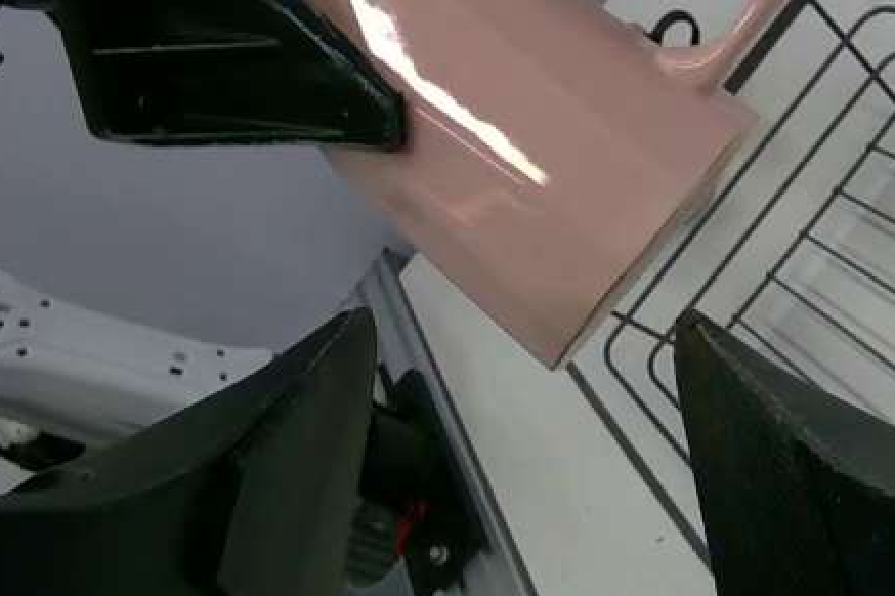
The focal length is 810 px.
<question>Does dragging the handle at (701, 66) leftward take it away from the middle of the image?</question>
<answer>no</answer>
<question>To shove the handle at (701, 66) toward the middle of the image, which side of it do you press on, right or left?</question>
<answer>right</answer>
